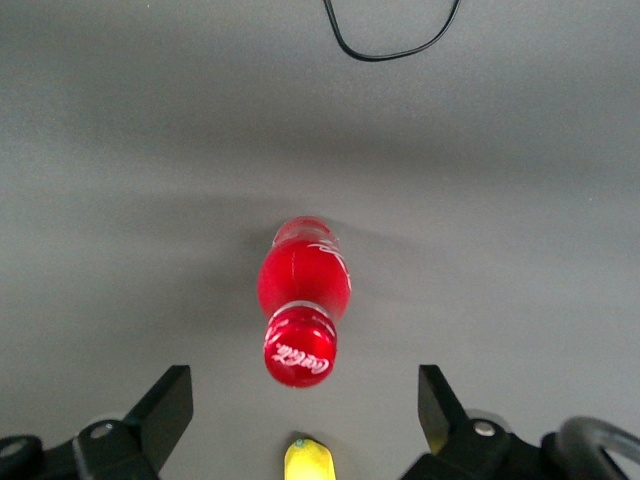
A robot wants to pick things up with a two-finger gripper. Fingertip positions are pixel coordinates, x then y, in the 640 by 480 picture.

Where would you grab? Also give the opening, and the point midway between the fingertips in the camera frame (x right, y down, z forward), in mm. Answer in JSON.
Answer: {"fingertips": [[243, 322], [359, 325]], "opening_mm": 49, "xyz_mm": [-10, 35, 162]}

